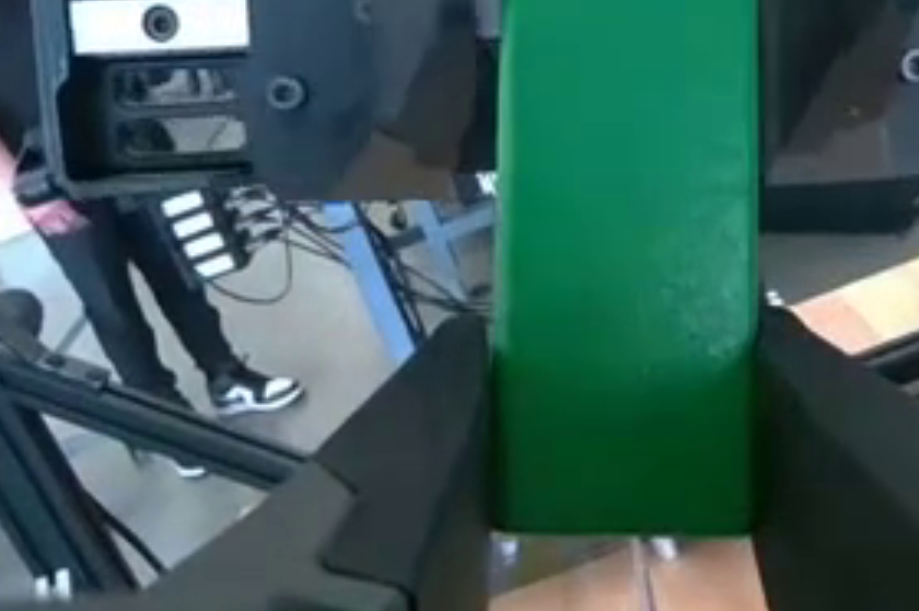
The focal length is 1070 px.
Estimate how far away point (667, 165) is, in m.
0.094
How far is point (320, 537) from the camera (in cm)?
6.1
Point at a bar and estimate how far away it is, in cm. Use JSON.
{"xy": [621, 119], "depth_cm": 9.4}
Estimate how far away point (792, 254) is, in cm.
254.3
